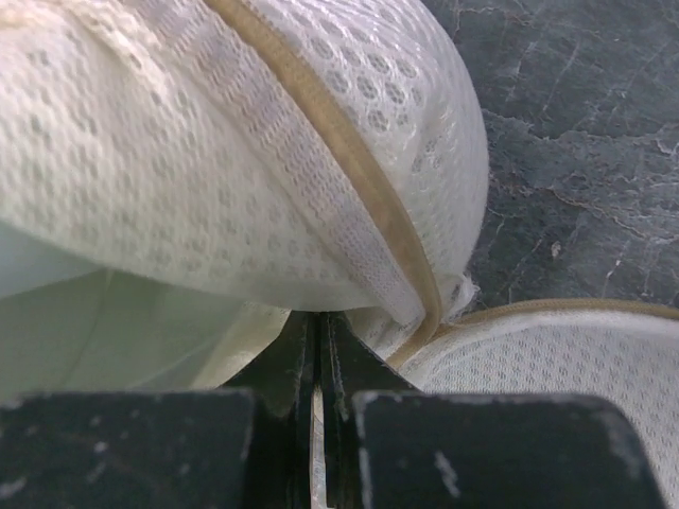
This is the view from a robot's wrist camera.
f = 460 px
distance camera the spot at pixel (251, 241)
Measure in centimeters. The spot at pixel (251, 241) sits about 8.5 cm away.
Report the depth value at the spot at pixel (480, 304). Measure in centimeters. Approximately 18.0 cm.
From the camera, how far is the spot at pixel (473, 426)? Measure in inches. Depth: 1.3 in.
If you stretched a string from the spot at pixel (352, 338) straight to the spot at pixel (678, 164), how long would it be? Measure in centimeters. 13.4 cm or so.
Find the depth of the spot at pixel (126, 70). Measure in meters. About 0.070 m.
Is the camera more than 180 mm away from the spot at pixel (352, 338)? No
